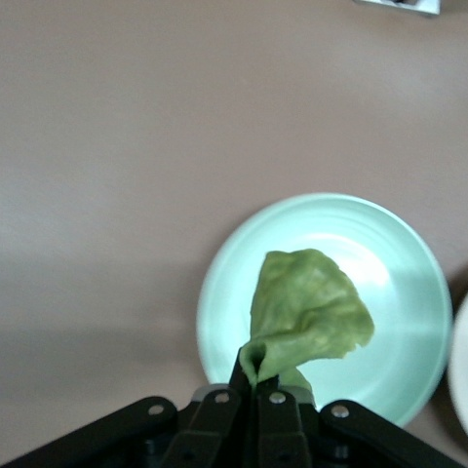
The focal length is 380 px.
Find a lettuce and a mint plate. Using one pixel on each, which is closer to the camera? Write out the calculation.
Lettuce: at (309, 316), depth ≈ 14.3 cm
Mint plate: at (407, 293), depth ≈ 32.0 cm
Depths: 14.3 < 32.0
Closer: lettuce
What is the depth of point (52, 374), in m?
0.281
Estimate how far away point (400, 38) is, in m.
0.344
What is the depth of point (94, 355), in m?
0.286
